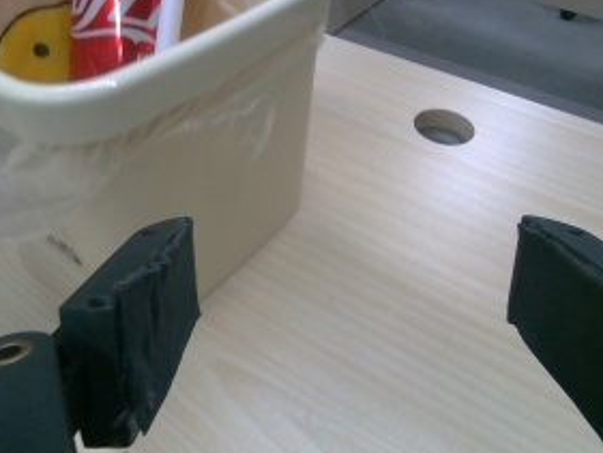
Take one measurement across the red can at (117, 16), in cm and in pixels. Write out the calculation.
Physical size ~ 4.2 cm
Edges: (74, 16), (157, 16)
Size in the image = 157 - 74 = 83 px
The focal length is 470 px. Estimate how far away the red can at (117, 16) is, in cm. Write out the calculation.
Depth = focal length * physical size / size in the image = 470 * 4.2 / 83 = 23.8 cm
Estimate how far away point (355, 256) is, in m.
0.286
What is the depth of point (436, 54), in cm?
180.4
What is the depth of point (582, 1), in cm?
132.3
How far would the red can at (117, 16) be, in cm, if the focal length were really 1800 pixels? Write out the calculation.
Depth = focal length * physical size / size in the image = 1800 * 4.2 / 83 = 91.1 cm
